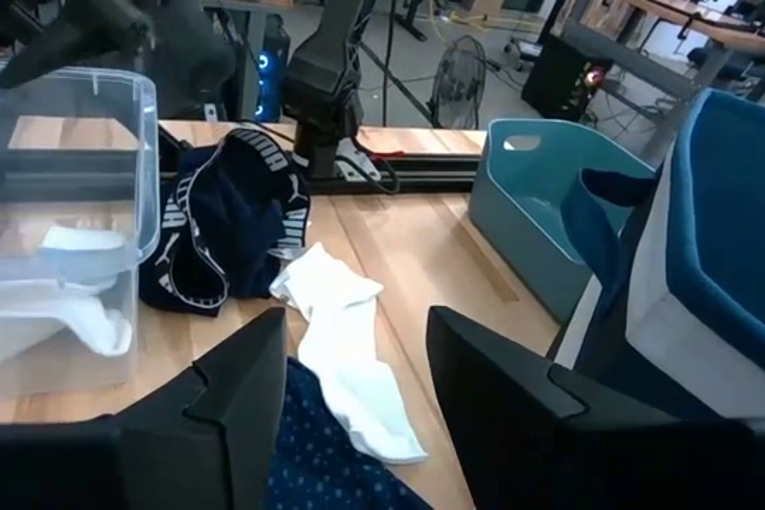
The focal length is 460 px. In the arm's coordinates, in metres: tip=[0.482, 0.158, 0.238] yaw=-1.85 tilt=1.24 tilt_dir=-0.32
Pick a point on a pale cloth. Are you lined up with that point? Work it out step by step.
Pale cloth: pixel (7, 315)
Where the gripper would land if lowered vertically: below the image
Error right in the image ≈ -0.183 m
Error up in the image ≈ 0.112 m
Image right, in the arm's axes = (cos(yaw), sin(yaw)) = (cos(-1.85), sin(-1.85)) = (-0.276, -0.961)
Image up, in the arm's axes = (-sin(yaw), cos(yaw)) = (0.961, -0.276)
Move = error right · image right + error up · image up = -0.183 · (-0.276, -0.961) + 0.112 · (0.961, -0.276) = (0.158, 0.145) m
New position = tip + move = (0.482, 0.158) + (0.158, 0.145) = (0.640, 0.303) m
Length of the move = √(0.158² + 0.145²) = 0.214 m
Lined up (within 0.02 m)? 0.214 ≥ 0.02, so no
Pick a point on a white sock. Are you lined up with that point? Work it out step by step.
White sock: pixel (347, 347)
Where the gripper would land if lowered vertically: below the image
Error right in the image ≈ 0.040 m
Error up in the image ≈ 0.192 m
Image right, in the arm's axes = (cos(yaw), sin(yaw)) = (cos(-1.85), sin(-1.85)) = (-0.276, -0.961)
Image up, in the arm's axes = (-sin(yaw), cos(yaw)) = (0.961, -0.276)
Move = error right · image right + error up · image up = 0.040 · (-0.276, -0.961) + 0.192 · (0.961, -0.276) = (0.173, -0.091) m
New position = tip + move = (0.482, 0.158) + (0.173, -0.091) = (0.655, 0.067) m
Length of the move = √(0.173² + (-0.091)²) = 0.195 m
Lined up (within 0.02 m)? 0.195 ≥ 0.02, so no
